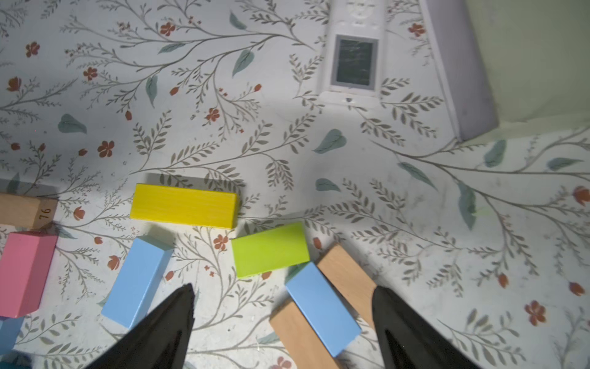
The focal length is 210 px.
Input: Sorting by position in the frame with the lowest in the image listed first, which of the green block near x=270, y=248 or the remote comes first?
Output: the green block
Input: Would nudging the remote a little to the left in the camera's view make the gap between the remote and the gripper smaller or larger?
Output: smaller
